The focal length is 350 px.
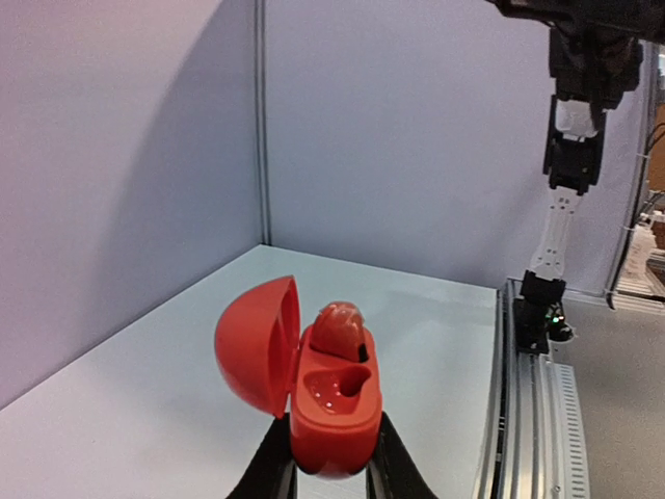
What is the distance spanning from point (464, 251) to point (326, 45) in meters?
0.655

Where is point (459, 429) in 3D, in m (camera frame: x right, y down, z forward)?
(0.186, 0.264, 0.437)

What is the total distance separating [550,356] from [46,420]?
0.892m

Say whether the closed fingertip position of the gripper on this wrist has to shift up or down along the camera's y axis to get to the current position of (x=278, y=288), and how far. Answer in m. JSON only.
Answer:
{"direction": "up", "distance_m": 0.040}

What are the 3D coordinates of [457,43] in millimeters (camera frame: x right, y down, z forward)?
(303, -476, 708)

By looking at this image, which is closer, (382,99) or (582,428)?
(582,428)

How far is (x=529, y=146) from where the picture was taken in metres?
0.722

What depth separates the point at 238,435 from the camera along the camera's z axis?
17.08 inches

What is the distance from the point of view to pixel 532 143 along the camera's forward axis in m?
0.717

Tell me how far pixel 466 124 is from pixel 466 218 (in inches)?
9.31

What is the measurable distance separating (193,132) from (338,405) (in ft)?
2.711

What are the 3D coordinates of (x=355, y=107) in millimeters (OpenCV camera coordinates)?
(69, -356, 873)

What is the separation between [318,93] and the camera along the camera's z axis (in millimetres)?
898

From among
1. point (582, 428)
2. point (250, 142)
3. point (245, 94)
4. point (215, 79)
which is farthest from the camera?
point (250, 142)

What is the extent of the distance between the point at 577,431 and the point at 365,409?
1.798ft

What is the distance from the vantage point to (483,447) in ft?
1.322

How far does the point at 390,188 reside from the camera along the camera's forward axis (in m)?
0.910

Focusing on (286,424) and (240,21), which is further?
(240,21)

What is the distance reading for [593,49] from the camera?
0.506 ft

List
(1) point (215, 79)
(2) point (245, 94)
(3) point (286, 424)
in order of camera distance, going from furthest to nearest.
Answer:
(2) point (245, 94) → (1) point (215, 79) → (3) point (286, 424)

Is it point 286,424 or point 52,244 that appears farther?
point 52,244

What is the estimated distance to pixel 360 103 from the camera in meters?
0.863

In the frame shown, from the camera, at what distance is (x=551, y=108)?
0.429 metres

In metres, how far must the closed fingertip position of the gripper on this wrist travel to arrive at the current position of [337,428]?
0.031

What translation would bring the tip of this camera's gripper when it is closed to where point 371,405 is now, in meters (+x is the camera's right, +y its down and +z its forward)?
(0.009, -0.017, -0.021)

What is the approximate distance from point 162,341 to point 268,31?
0.859 metres

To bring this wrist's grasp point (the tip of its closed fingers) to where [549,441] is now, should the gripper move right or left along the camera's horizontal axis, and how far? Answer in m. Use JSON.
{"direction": "right", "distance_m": 0.318}
